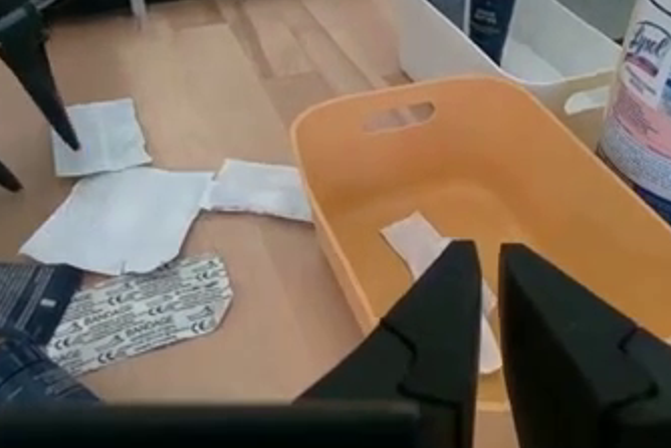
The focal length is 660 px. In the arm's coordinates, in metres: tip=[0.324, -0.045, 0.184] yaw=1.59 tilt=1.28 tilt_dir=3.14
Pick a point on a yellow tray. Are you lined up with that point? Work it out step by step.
Yellow tray: pixel (483, 165)
Going straight down, the gripper lands: below the image
Error right in the image ≈ 0.031 m
Error up in the image ≈ 0.254 m
Image right, in the arm's axes = (cos(yaw), sin(yaw)) = (cos(1.59), sin(1.59)) = (-0.019, 1.000)
Image up, in the arm's axes = (-sin(yaw), cos(yaw)) = (-1.000, -0.019)
Move = error right * image right + error up * image up = 0.031 * (-0.019, 1.000) + 0.254 * (-1.000, -0.019) = (-0.255, 0.026) m
New position = tip + move = (0.324, -0.045) + (-0.255, 0.026) = (0.069, -0.019) m
Length of the move = sqrt((-0.255)^2 + 0.026^2) = 0.256 m
Lined up (within 0.02 m)? 0.256 >= 0.02, so no
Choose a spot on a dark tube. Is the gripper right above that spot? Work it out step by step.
Dark tube: pixel (5, 298)
Going straight down, the gripper lands: below the image
Error right in the image ≈ -0.214 m
Error up in the image ≈ 0.139 m
Image right, in the arm's axes = (cos(yaw), sin(yaw)) = (cos(1.59), sin(1.59)) = (-0.019, 1.000)
Image up, in the arm's axes = (-sin(yaw), cos(yaw)) = (-1.000, -0.019)
Move = error right * image right + error up * image up = -0.214 * (-0.019, 1.000) + 0.139 * (-1.000, -0.019) = (-0.135, -0.217) m
New position = tip + move = (0.324, -0.045) + (-0.135, -0.217) = (0.189, -0.262) m
Length of the move = sqrt((-0.135)^2 + (-0.217)^2) = 0.256 m
Lined up (within 0.02 m)? 0.256 >= 0.02, so no
